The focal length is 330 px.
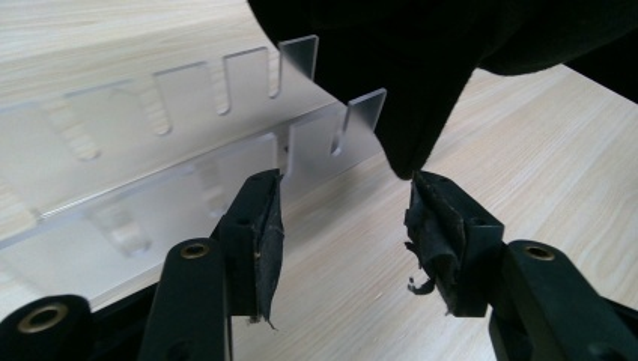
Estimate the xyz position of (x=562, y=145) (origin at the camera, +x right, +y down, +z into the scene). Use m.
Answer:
(0.228, -0.034, 0.304)

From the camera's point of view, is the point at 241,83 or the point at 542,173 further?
the point at 542,173

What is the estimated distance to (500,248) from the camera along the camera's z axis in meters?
0.074

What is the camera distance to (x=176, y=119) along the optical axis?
0.186 meters

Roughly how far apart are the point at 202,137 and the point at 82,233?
0.105 m

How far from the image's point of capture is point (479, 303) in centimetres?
7.8

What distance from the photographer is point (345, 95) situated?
222mm

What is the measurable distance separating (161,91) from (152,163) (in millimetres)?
52

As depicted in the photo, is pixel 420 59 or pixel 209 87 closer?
pixel 420 59

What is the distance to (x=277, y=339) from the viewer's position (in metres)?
0.159

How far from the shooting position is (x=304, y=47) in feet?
0.694

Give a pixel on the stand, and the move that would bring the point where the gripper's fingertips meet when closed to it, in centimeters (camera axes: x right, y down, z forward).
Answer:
(152,136), offset (-10.4, -3.3, 7.0)

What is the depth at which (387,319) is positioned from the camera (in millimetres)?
174

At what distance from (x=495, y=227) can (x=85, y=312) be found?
0.272ft

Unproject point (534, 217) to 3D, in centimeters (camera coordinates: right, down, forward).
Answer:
(15.9, 2.7, 23.9)

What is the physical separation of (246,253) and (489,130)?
292 mm

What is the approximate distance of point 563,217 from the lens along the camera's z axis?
0.244 meters

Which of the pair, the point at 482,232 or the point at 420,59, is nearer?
the point at 482,232
